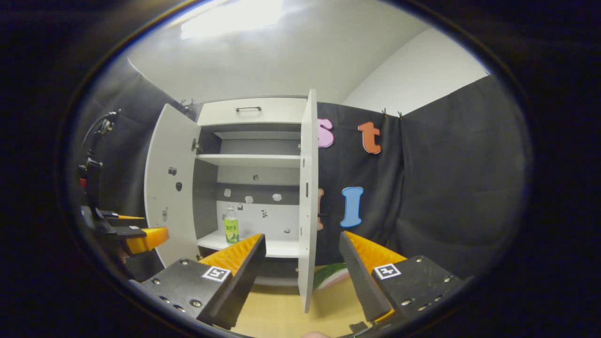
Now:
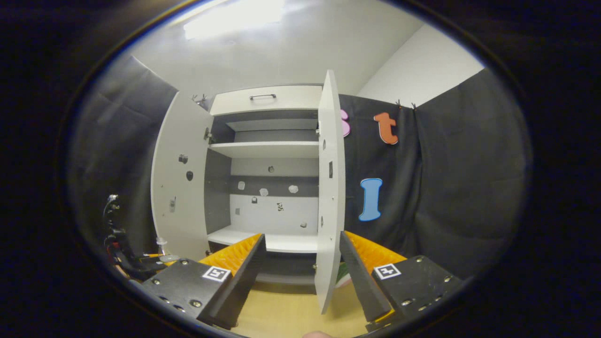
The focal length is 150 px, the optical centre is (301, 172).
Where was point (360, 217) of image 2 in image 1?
[342, 223]
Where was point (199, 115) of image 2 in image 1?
[187, 126]
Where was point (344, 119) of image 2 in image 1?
[329, 129]
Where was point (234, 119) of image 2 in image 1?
[220, 129]
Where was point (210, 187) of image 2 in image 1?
[197, 195]
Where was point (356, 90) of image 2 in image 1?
[341, 99]
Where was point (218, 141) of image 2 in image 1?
[205, 151]
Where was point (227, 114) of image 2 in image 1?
[214, 125]
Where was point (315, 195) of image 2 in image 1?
[297, 203]
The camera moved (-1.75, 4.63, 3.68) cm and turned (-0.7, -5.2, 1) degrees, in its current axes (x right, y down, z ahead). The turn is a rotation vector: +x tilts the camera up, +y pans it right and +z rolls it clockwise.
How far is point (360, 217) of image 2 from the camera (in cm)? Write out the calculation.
In image 1: (342, 223)
Lens distortion: too large to triangulate
Depth ≈ 86.2 cm
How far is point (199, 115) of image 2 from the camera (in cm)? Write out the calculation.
In image 1: (187, 126)
Lens distortion: too large to triangulate
Depth ≈ 42.8 cm
